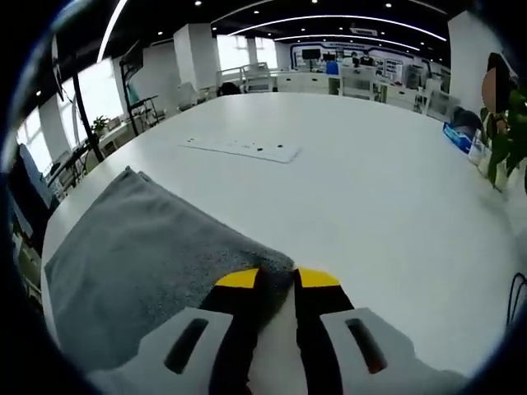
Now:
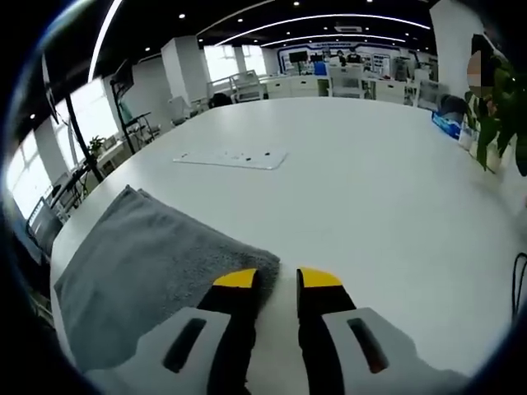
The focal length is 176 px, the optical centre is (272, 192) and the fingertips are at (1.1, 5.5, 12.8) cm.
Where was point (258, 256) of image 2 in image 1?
[273, 258]
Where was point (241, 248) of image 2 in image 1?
[252, 247]
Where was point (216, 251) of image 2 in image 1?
[223, 247]
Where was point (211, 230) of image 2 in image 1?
[217, 223]
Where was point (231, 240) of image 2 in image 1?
[240, 237]
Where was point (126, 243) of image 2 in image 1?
[122, 228]
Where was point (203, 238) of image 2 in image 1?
[208, 231]
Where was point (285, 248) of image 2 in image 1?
[295, 248]
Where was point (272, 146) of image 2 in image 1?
[283, 139]
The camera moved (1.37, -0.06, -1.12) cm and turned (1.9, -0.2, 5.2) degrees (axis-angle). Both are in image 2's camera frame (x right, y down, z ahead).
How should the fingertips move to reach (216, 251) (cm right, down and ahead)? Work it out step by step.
In image 1: (223, 247)
Lens distortion: too large to triangulate
Depth ≈ 15.6 cm
Right of the camera ≈ -5.4 cm
Down from the camera ≈ 5.7 cm
Offset = (right, down, depth) - fingertips = (-5.4, 5.7, 15.6) - (1.1, 5.5, 12.8) = (-6.5, 0.2, 2.8) cm
Is that point where the fingertips would close? no
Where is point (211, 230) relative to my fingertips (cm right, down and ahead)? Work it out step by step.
In image 1: (217, 223)
Lens distortion: small
Corrected for the turn = (217, 223) rotated by (-1.9, 0.2, -5.2) degrees = (221, 234)
Disparity in x = 221 - 211 = 10 px
Pixels from centre = 221 - 272 = -51 px
Depth = (focal length × move right - pixels from centre × move ahead) / disparity = (176 × 1.37 - (-51) × (-1.12)) / 10 = (241.12 - 57.12) / 10 = 184 / 10 = 18.4 cm
Right of the camera ≈ -6.9 cm
Down from the camera ≈ 4.2 cm
Offset = (right, down, depth) - fingertips = (-6.9, 4.2, 18.4) - (1.1, 5.5, 12.8) = (-8.0, -1.3, 5.6) cm
Is that point where the fingertips would close? no
